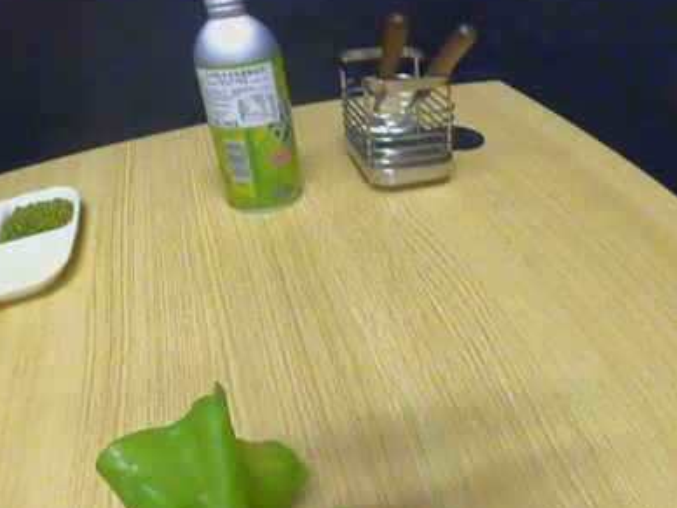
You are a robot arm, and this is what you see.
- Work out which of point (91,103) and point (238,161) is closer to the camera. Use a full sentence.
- Of point (91,103) and point (238,161), the shallower in depth is point (238,161).
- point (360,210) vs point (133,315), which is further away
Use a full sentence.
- Comparing how far point (360,210) and point (133,315) are from the camera, the farther is point (360,210).
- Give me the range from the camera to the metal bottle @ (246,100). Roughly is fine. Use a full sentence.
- Along the camera's viewing axis, the metal bottle @ (246,100) is 36 cm out.
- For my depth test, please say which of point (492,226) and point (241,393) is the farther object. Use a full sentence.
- Of point (492,226) and point (241,393), the one with the larger depth is point (492,226).
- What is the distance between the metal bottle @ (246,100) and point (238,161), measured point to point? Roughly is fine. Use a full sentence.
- The metal bottle @ (246,100) and point (238,161) sit about 5 cm from each other.
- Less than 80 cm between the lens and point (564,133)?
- Yes
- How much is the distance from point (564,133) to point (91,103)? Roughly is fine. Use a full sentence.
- A straight line from point (564,133) to point (91,103) would be 52 cm long.
